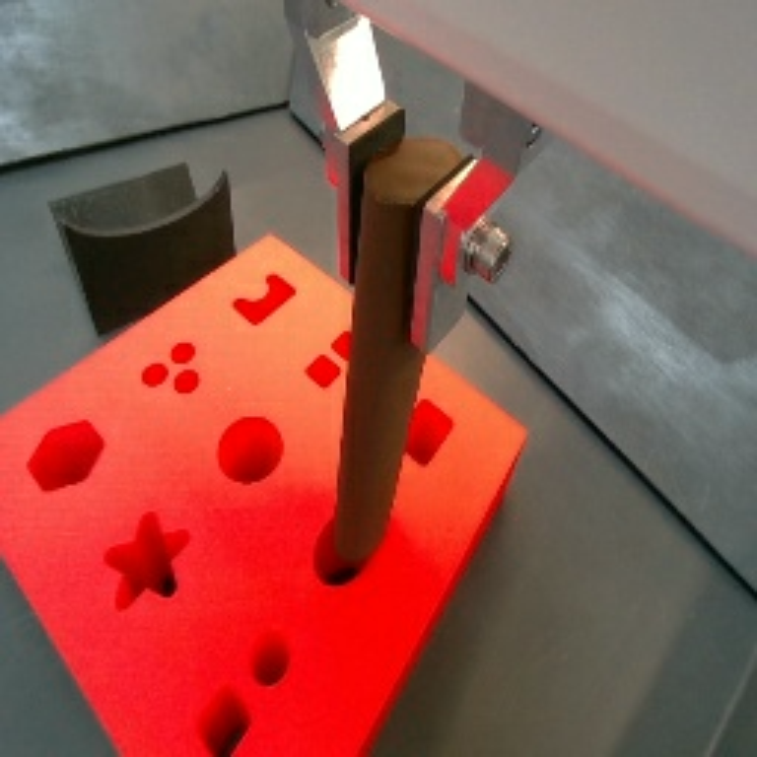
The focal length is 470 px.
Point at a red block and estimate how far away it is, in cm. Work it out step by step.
Position in the image: (164, 539)
Edges: (55, 384), (412, 658)
Size in pixels = √((412 - 55)² + (658 - 384)²) = 450 px
Physical size ≈ 22.8 cm
Distance from the camera = focal length · physical size / size in pixels = 470 · 22.8 / 450 = 23.8 cm
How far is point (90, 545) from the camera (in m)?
0.22
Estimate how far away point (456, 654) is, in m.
0.26
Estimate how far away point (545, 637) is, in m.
0.27
